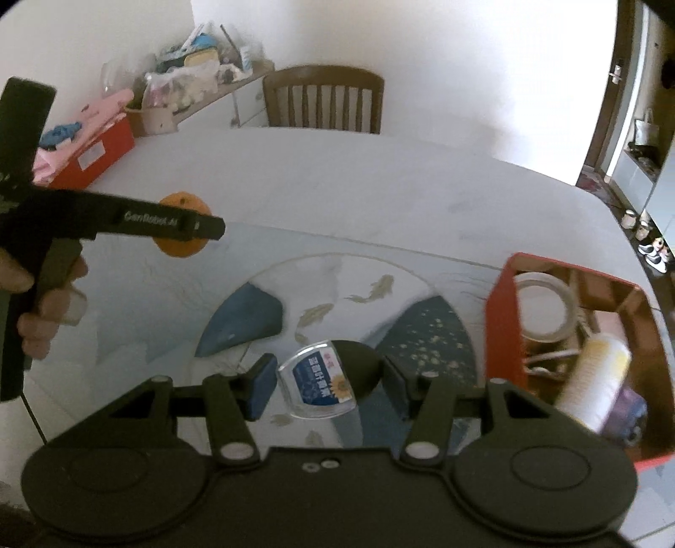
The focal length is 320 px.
Input: From this vantage point, how far off is the tape roll in inches? Roughly is fine.
Output: 9
Input: Which one is closer to the lens, the blue label or the open red box, in this image?
Output: blue label
Input: I'm wondering whether the blue label is less wide than 0.2 in.
Output: No
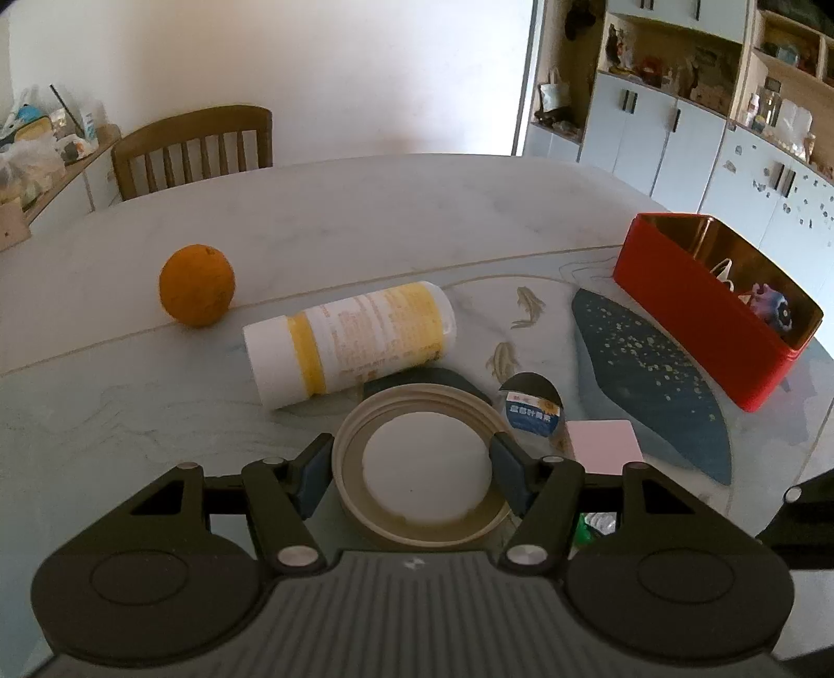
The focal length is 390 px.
Input: From this vantage point, how far off is the lid in inches? Roughly is fine.
Output: 6
Input: Which one is closer to the lens, the bottle or the red tin, in this image?
Output: bottle
